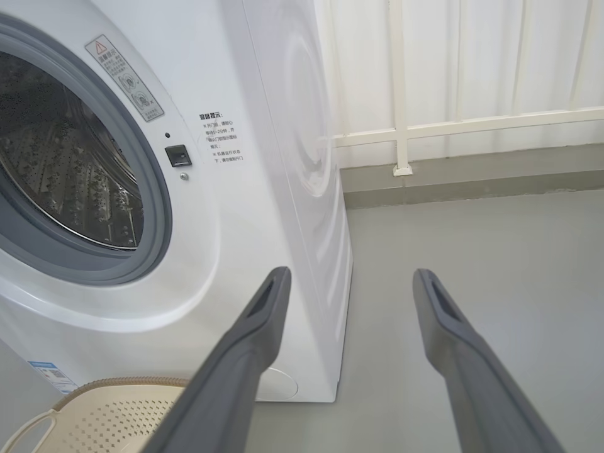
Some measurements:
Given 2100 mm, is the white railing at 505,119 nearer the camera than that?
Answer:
Yep
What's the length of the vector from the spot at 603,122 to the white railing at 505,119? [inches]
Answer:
Approx. 15.4 in
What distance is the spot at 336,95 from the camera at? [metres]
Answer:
Approx. 0.962 m
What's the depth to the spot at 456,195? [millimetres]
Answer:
Approx. 936 mm
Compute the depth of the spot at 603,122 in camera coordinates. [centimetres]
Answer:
Approx. 88.6 cm
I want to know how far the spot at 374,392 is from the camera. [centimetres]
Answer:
Approx. 50.9 cm
